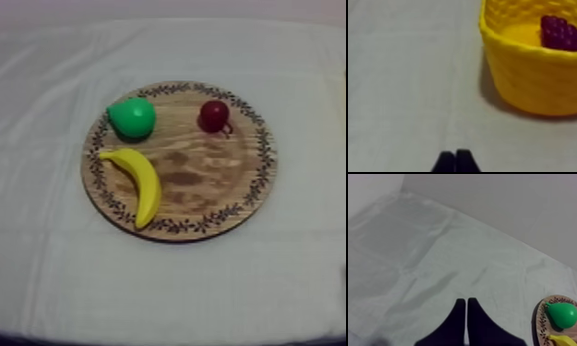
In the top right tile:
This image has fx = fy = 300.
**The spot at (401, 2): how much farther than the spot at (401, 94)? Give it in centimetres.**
17.9 centimeters

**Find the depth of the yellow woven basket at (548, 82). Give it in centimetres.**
28.9 centimeters

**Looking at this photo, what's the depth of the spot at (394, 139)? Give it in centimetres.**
32.5 centimeters

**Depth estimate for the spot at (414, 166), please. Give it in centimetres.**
30.0 centimeters

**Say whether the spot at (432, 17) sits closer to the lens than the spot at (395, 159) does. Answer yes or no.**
No

